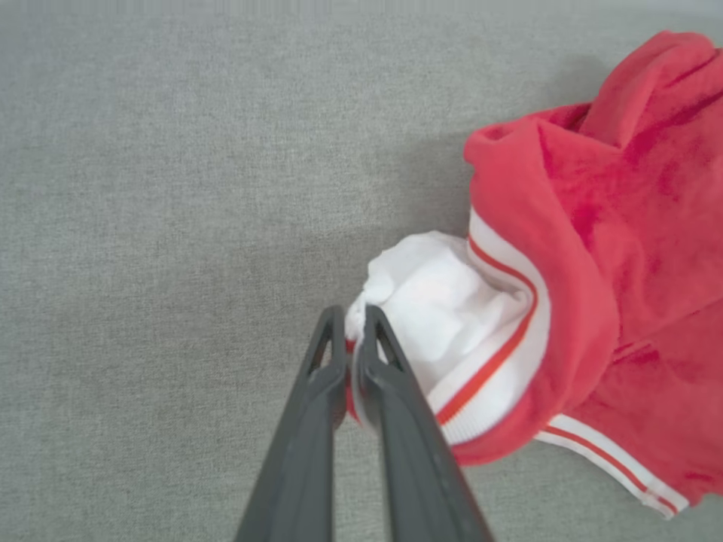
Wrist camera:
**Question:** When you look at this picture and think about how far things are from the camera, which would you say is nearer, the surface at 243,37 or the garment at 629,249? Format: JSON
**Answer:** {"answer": "garment at 629,249"}

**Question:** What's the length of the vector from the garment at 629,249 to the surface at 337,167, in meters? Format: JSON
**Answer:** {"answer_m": 0.157}

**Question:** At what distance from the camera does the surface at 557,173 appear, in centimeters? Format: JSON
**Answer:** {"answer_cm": 17.0}

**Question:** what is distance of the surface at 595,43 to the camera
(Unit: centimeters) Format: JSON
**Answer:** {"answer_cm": 26.3}

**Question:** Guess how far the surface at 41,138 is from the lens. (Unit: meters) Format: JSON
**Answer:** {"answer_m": 0.206}

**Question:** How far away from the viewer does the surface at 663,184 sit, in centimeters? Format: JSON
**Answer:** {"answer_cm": 18.2}

